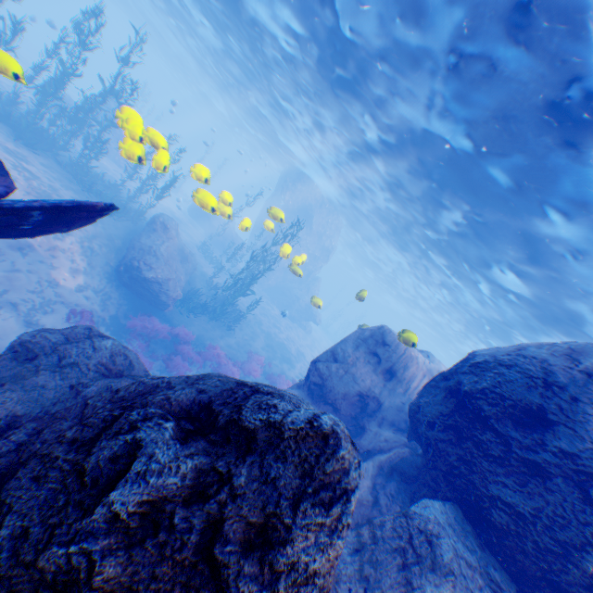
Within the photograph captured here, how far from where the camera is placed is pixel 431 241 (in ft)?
63.7

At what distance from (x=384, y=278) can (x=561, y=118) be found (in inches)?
1520

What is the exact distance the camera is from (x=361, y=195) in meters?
23.4

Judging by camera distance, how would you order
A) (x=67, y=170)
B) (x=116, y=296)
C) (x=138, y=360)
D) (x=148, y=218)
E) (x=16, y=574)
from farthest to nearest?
(x=148, y=218) > (x=67, y=170) > (x=116, y=296) > (x=138, y=360) > (x=16, y=574)

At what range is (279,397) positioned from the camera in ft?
9.31

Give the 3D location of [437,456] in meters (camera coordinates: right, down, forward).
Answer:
(2.81, 3.18, 5.90)

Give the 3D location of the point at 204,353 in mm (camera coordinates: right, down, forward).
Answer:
(-4854, 3000, 15609)

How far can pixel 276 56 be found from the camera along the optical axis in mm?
16484

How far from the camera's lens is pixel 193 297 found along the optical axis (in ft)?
64.2

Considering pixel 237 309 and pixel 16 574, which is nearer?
pixel 16 574

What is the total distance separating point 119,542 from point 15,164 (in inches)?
632

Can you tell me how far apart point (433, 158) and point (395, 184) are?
4793 mm

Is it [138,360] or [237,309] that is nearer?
[138,360]

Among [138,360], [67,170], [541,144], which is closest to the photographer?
[138,360]

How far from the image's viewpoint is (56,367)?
457 cm

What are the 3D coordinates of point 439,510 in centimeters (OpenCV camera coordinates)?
(228, 341, 471)

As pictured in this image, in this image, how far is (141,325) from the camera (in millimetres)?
14234

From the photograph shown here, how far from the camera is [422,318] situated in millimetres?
45938

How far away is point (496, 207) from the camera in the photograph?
11.6 metres

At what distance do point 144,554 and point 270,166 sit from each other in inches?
2036

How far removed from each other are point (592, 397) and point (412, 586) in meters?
3.86

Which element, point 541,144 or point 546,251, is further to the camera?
point 546,251

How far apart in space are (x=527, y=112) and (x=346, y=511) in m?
10.2
